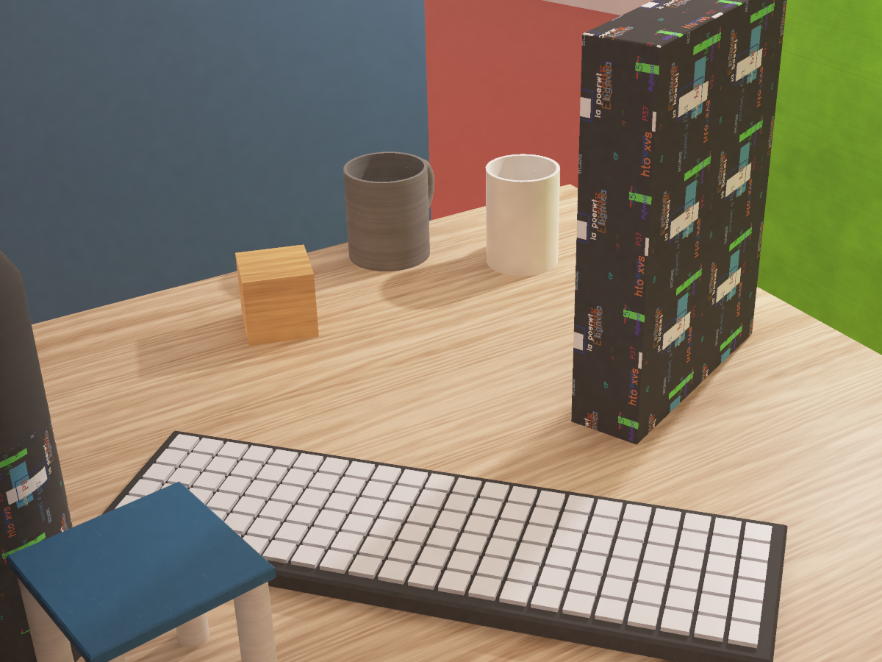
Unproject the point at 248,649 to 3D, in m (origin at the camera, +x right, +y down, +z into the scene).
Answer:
(-0.101, 0.166, 0.674)

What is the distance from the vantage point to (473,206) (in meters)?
3.362

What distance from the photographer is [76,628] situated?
2.032 feet

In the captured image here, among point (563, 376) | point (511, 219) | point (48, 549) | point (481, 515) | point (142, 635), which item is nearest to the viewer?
point (142, 635)

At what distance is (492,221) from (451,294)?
7.8cm

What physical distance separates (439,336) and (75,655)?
432 mm

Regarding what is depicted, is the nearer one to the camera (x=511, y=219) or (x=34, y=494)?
(x=34, y=494)

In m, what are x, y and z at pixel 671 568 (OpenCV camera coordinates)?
(0.140, 0.145, 0.784)

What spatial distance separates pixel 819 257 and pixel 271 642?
96.4 centimetres

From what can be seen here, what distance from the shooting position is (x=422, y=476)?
2.855 ft

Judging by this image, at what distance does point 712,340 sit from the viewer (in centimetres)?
99.4

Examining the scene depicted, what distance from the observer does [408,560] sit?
0.793 m

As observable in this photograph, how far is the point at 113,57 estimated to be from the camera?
1.382 m

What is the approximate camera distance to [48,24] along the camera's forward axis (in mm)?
1333

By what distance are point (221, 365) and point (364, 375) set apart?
0.389ft

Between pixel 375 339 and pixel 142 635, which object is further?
pixel 375 339

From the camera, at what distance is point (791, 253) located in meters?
1.491
